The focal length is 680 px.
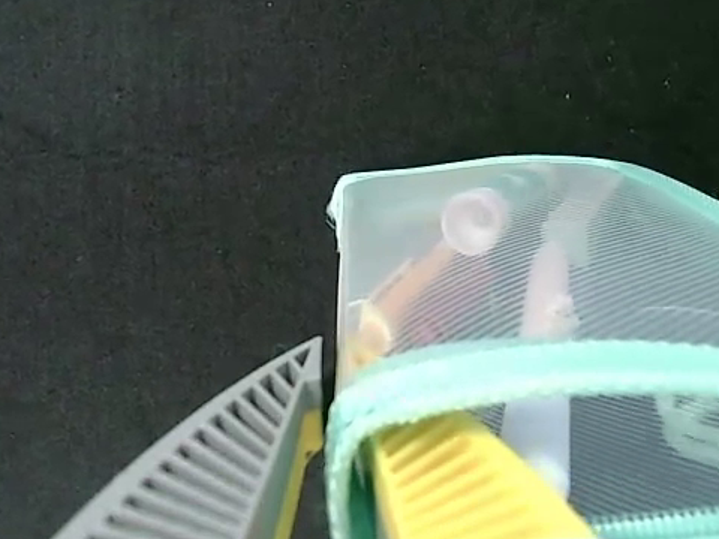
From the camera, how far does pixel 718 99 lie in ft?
0.948

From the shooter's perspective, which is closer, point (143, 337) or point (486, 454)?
point (486, 454)

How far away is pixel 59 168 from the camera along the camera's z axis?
29.0 cm

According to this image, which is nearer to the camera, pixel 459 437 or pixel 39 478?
pixel 459 437

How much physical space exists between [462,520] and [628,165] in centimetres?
23.7

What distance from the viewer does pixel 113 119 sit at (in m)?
0.290

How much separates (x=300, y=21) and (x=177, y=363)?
0.154 m

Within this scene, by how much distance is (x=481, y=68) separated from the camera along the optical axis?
28.8 cm

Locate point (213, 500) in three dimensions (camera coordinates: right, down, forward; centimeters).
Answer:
(-1.9, 3.0, 9.0)

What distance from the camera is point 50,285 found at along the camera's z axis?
0.955ft

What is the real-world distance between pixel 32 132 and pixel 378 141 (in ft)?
0.482

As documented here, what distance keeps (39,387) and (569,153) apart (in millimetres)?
246

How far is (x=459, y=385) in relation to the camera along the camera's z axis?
9.5 centimetres

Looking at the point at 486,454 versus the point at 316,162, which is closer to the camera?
the point at 486,454

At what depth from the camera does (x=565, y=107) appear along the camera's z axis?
289 mm

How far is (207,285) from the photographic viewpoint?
11.43 inches

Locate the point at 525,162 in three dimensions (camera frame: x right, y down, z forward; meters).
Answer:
(0.070, -0.045, 0.285)

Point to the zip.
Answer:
[605,376]
